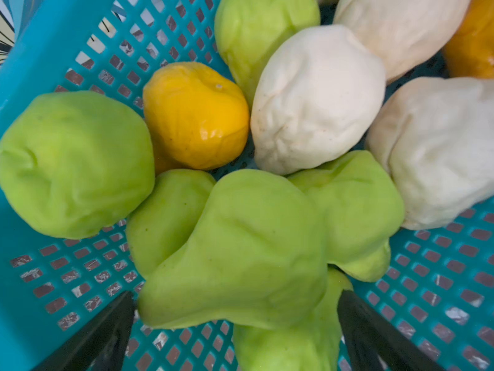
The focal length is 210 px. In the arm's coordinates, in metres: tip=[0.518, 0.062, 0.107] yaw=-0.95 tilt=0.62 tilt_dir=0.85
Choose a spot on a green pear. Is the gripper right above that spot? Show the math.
Green pear: pixel (233, 257)
Spot straight below the gripper: (236, 301)
Gap right in the image ≈ 0.002 m
Gap up in the image ≈ 0.022 m
Image right, in the arm's axes = (cos(yaw), sin(yaw)) = (cos(-0.95), sin(-0.95)) = (0.582, -0.813)
Image up, in the arm's axes = (-sin(yaw), cos(yaw)) = (0.813, 0.582)
Move = gap right · image right + gap up · image up = 0.002 · (0.582, -0.813) + 0.022 · (0.813, 0.582) = (0.019, 0.011) m
Goal = tip + move = (0.518, 0.062) + (0.019, 0.011) = (0.537, 0.073) m
Distance to move = √(0.019² + 0.011²) = 0.022 m
Lined up (within 0.02 m)? 0.022 ≥ 0.02, so no
